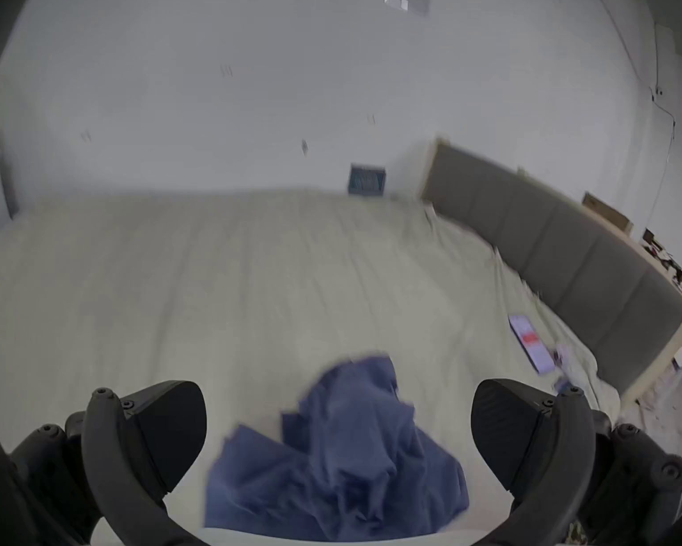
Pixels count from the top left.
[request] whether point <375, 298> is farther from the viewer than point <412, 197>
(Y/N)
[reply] N
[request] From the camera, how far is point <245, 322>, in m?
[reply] It's about 0.410 metres away.
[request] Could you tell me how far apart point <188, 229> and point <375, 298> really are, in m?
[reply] 0.526 metres or so.
